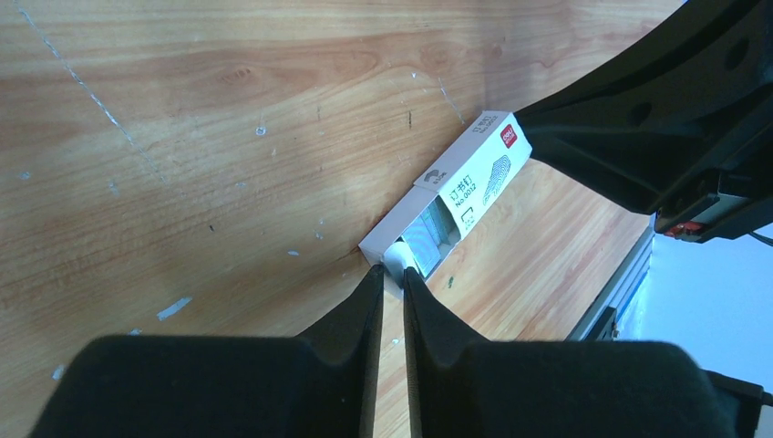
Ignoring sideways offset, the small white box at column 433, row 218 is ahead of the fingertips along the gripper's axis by 2.1 centimetres.
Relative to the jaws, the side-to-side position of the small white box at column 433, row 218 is 1.6 centimetres to the right.
